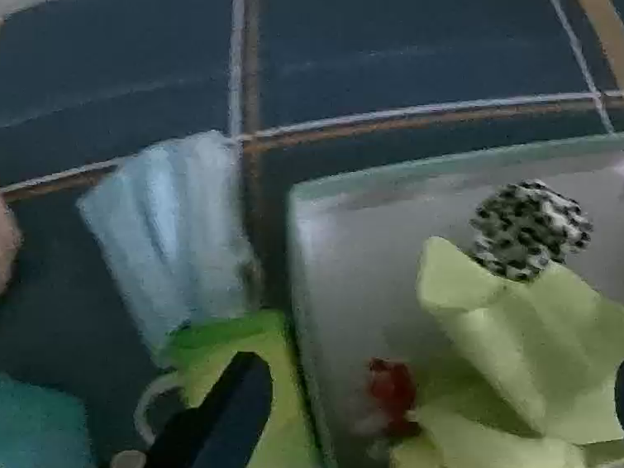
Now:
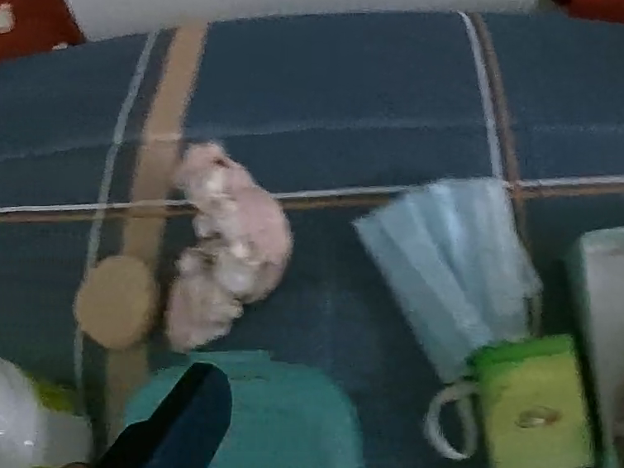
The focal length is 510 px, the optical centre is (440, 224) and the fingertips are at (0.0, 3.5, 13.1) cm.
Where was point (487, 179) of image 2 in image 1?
[200, 136]
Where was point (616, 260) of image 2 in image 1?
[360, 212]
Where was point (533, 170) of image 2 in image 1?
[276, 117]
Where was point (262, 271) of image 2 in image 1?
out of view
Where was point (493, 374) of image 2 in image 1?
[188, 361]
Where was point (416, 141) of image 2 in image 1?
[154, 104]
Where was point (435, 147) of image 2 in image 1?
[172, 108]
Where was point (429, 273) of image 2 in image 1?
[132, 250]
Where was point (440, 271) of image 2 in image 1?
[142, 247]
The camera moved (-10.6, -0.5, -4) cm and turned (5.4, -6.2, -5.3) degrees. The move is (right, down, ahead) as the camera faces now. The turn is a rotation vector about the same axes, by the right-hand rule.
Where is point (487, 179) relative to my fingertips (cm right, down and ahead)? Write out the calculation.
Match in image 1: (200, 136)
Lens distortion: too large to triangulate
Estimated depth ≈ 26.2 cm
Right of the camera = (x - centre x) × depth / focal length = (487 - 440) × 26.2 / 510 = 2.4 cm
Down from the camera = (y - centre y) × depth / focal length = (179 - 224) × 26.2 / 510 = -2.3 cm
Offset = (right, down, depth) - fingertips = (2.4, -2.3, 26.2) - (0.0, 3.5, 13.1) = (2.4, -5.8, 13.1) cm
Is that point where the fingertips would close? no
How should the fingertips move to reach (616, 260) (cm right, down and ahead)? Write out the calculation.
Match in image 1: (360, 212)
Lens distortion: small
Corrected for the turn = (360, 212) rotated by (-5.4, 6.2, 5.3) degrees = (415, 255)
Shift in x = 415 - 616 = -201 px
Pixels from centre = 415 - 440 = -25 px
Depth = (focal length × move right - pixels from centre × move ahead) / shift = (510 × (-10.6) - (-25) × (-4)) / (-201) = (-5406 - 100) / (-201) = -5506 / (-201) = 27.4 cm
Right of the camera ≈ 9.9 cm
Down from the camera ≈ 2.0 cm
Offset = (right, down, depth) - fingertips = (9.9, 2.0, 27.4) - (0.0, 3.5, 13.1) = (9.9, -1.5, 14.3) cm
Is that point where the fingertips would close? no
